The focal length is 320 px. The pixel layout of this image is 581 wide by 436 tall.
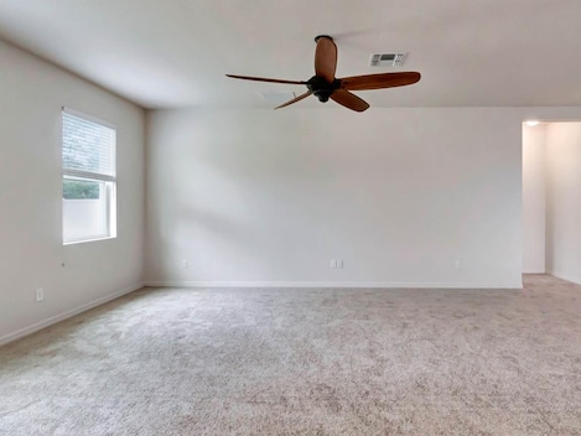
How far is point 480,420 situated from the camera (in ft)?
5.72

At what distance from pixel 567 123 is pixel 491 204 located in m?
1.92

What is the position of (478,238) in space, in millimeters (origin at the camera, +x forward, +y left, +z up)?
(4393, -2822, -303)

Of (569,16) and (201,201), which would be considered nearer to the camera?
(569,16)

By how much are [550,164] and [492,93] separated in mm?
2268

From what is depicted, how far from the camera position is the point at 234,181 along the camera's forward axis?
4.94 metres

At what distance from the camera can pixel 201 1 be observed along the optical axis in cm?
223

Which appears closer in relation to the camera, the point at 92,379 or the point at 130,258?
the point at 92,379

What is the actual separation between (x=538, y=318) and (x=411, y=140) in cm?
276

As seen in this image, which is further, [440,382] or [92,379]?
[92,379]

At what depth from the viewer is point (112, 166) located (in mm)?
4576

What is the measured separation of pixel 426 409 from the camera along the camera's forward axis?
1877 mm

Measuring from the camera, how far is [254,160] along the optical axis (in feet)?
16.0

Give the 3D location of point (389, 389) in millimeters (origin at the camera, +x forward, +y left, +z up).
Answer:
(2111, -680, -1145)

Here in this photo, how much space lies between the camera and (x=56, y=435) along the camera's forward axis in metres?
1.97

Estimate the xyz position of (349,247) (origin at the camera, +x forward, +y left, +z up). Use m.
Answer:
(4.71, -0.93, -0.43)

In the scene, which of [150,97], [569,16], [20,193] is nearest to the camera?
[569,16]

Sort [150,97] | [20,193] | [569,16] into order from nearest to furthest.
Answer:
[569,16] < [20,193] < [150,97]

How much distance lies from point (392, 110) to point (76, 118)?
3998mm

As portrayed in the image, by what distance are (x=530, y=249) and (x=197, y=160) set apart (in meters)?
5.78

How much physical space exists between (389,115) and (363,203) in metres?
1.37

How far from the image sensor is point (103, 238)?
4446 mm

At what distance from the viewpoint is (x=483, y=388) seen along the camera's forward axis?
2023 mm
